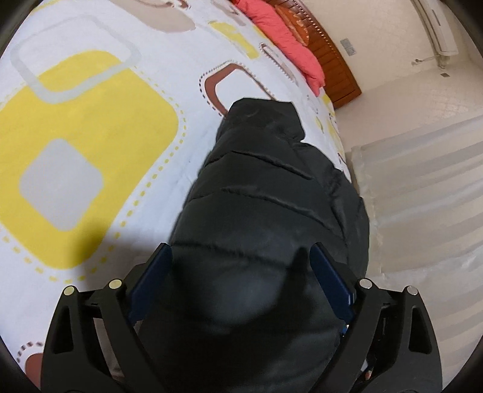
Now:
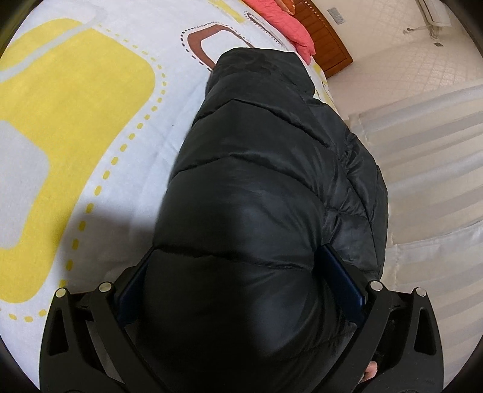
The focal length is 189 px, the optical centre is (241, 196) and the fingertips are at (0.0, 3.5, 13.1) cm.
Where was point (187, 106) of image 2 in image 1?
[200, 146]
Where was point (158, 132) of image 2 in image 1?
[179, 165]
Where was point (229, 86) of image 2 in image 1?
[232, 138]
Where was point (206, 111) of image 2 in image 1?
[214, 157]
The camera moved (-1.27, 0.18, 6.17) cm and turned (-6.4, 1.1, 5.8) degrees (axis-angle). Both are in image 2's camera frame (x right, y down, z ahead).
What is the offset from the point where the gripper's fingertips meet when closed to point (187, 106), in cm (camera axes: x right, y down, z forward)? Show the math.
In image 1: (200, 146)
Lens distortion: too large to triangulate
Estimated depth: about 14.9 cm
Right of the camera: about -4.8 cm
Down from the camera: about -8.0 cm
From the fingertips = (right, down, depth) - fingertips = (-4.8, -8.0, 14.9) - (0.0, 3.5, 13.1) = (-4.8, -11.5, 1.8) cm
Between the fingers? no
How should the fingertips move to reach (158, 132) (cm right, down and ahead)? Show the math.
In image 1: (179, 165)
Lens distortion: too large to triangulate
Estimated depth: about 12.3 cm
Right of the camera: about -6.1 cm
Down from the camera: about -4.7 cm
From the fingertips = (right, down, depth) - fingertips = (-6.1, -4.7, 12.3) - (0.0, 3.5, 13.1) = (-6.1, -8.2, -0.8) cm
Between the fingers? no
